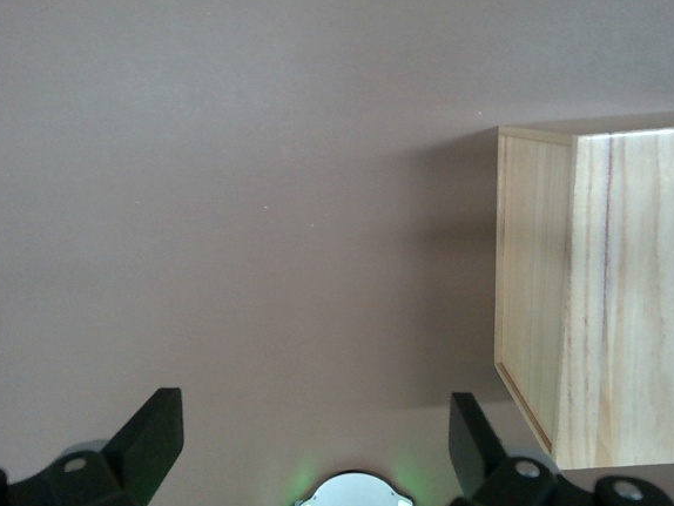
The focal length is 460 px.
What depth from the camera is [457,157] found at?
584 mm

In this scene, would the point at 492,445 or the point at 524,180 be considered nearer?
the point at 492,445

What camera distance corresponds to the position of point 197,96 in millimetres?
568

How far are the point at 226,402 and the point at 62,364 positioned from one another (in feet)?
0.81

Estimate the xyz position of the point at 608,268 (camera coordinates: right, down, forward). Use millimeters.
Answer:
(245, 14, 402)

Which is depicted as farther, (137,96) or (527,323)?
(137,96)

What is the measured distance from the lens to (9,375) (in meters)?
0.69

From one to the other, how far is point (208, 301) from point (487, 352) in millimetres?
412

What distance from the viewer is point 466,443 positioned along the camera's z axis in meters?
0.13

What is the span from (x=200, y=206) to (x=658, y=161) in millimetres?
511

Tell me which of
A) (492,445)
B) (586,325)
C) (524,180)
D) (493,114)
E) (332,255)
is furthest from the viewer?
(332,255)

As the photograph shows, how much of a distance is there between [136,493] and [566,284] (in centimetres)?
39.3

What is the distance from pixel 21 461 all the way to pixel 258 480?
380 mm

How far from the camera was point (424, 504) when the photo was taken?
74.9 centimetres

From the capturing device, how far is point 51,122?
1.909ft

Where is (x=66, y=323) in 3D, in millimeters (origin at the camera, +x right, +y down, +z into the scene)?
(-393, 102, 665)

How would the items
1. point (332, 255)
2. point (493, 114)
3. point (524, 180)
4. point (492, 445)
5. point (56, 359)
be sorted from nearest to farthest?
point (492, 445) → point (524, 180) → point (493, 114) → point (332, 255) → point (56, 359)

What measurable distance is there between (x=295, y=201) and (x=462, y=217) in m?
0.22

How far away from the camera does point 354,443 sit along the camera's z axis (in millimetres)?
717

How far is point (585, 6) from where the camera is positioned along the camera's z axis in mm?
529

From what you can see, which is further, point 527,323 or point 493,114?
point 493,114

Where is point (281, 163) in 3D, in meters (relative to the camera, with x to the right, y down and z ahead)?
(-0.072, -0.116, 0.591)

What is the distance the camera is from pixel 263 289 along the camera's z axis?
644 millimetres
